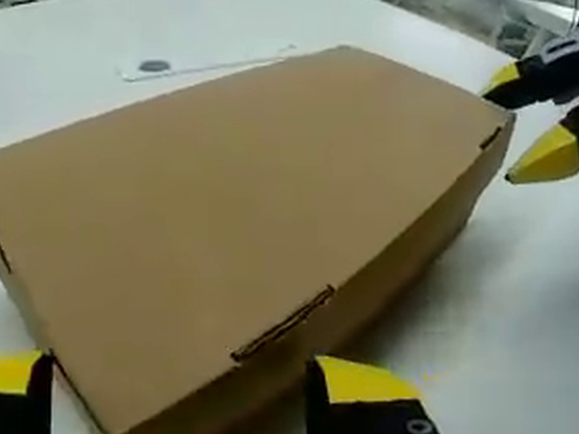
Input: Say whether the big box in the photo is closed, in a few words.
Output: Yes, it is closed.
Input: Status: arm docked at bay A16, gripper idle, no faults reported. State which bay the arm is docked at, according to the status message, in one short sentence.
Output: The arm is docked at bay A16.
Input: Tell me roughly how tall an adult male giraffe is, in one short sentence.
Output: An adult male giraffe is roughly 5 to 5.5 metres tall.
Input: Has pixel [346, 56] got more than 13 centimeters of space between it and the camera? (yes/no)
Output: Yes
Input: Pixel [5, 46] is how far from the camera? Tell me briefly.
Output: Measured from the camera, pixel [5, 46] is 53.6 centimeters away.
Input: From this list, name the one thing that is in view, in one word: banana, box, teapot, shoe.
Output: Box
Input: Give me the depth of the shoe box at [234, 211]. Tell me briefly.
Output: From where the picture was taken, the shoe box at [234, 211] is about 15.2 centimeters away.
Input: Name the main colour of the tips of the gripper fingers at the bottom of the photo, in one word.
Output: Yellow
